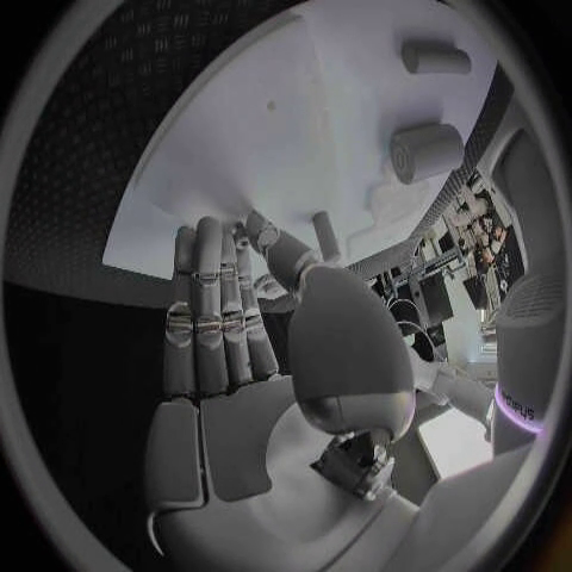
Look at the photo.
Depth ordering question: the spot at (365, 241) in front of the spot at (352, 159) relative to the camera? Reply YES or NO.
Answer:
NO
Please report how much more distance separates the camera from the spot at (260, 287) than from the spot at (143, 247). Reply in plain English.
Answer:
Depth difference is 0.158 m.
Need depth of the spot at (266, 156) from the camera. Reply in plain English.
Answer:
Estimated at 0.079 m.
